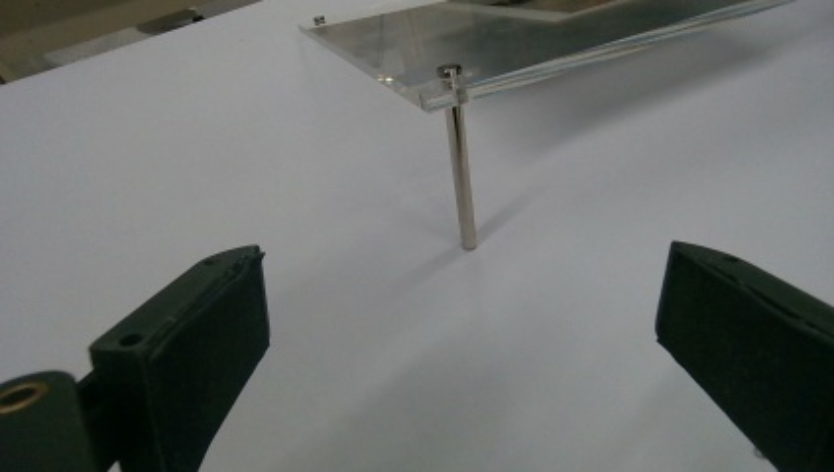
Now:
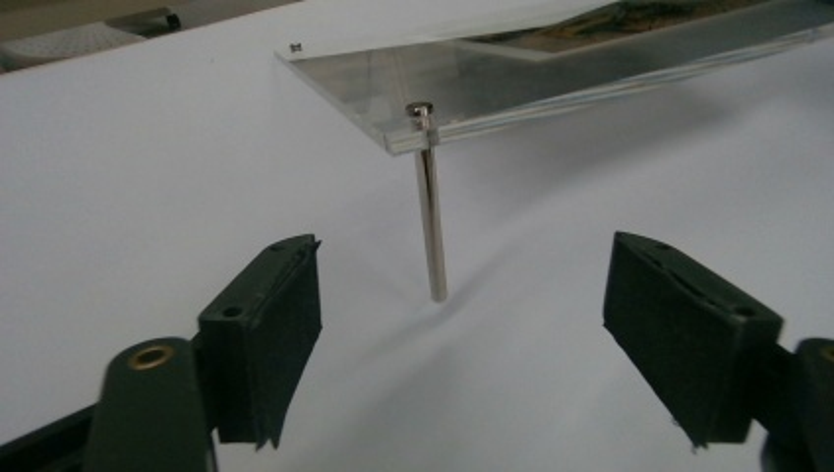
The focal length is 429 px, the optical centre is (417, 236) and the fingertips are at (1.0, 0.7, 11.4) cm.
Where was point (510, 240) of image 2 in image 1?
[535, 183]
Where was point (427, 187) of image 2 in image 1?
[457, 140]
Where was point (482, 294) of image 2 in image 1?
[509, 234]
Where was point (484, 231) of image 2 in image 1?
[510, 175]
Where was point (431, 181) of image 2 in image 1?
[460, 135]
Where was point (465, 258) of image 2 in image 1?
[491, 198]
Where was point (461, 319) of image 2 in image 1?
[489, 259]
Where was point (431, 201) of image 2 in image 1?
[460, 153]
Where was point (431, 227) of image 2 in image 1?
[461, 178]
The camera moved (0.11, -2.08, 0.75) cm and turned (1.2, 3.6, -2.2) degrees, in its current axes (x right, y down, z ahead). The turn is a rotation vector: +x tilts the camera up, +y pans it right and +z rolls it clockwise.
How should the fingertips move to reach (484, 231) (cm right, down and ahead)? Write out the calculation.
In image 1: (510, 175)
Lens distortion: small
Corrected for the turn = (510, 175) rotated by (-1.2, -3.6, 2.2) degrees = (484, 188)
Parallax in y = 188 - 231 = -43 px
Pixels from centre = 188 - 236 = -48 px
Depth = (focal length * move down - pixels from centre * move ahead) / parallax = (429 * (-2.08) - (-48) * 0.75) / (-43) = (-892.32 - (-36)) / (-43) = -856.32 / (-43) = 19.9 cm
Right of the camera = (x - centre x) * depth / focal length = (484 - 417) * 19.9 / 429 = 3.1 cm
Down from the camera = (y - centre y) * depth / focal length = (231 - 236) * 19.9 / 429 = -0.2 cm
Offset = (right, down, depth) - fingertips = (3.1, -0.2, 19.9) - (1.0, 0.7, 11.4) = (2.1, -0.9, 8.5) cm
Between the fingers? no
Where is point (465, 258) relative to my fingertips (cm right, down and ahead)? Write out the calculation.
In image 1: (491, 198)
Lens distortion: small
Corrected for the turn = (491, 198) rotated by (-1.2, -3.6, 2.2) degrees = (465, 210)
Parallax in y = 210 - 258 = -48 px
Pixels from centre = 210 - 236 = -26 px
Depth = (focal length * move down - pixels from centre * move ahead) / parallax = (429 * (-2.08) - (-26) * 0.75) / (-48) = (-892.32 - (-19.5)) / (-48) = -872.82 / (-48) = 18.2 cm
Right of the camera = (x - centre x) * depth / focal length = (465 - 417) * 18.2 / 429 = 2.0 cm
Down from the camera = (y - centre y) * depth / focal length = (258 - 236) * 18.2 / 429 = 0.9 cm
Offset = (right, down, depth) - fingertips = (2.0, 0.9, 18.2) - (1.0, 0.7, 11.4) = (1.0, 0.2, 6.8) cm
Between the fingers? no
